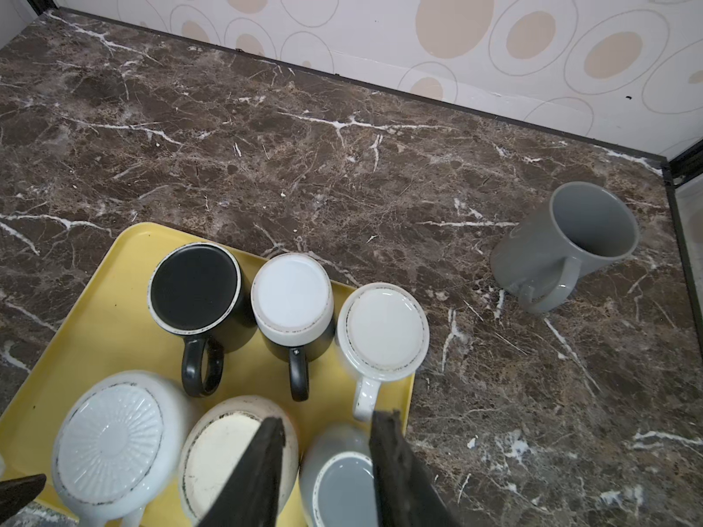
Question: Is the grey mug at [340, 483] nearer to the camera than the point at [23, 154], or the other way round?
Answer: Going with the grey mug at [340, 483].

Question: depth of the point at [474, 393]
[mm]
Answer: About 333 millimeters from the camera.

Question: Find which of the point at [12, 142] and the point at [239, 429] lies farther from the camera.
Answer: The point at [12, 142] is further away.

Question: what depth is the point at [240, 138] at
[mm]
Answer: That's 436 millimeters.

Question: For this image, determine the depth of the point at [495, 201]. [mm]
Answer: 438 millimeters or so.

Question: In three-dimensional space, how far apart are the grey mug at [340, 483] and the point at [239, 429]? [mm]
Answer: They're about 79 millimeters apart.

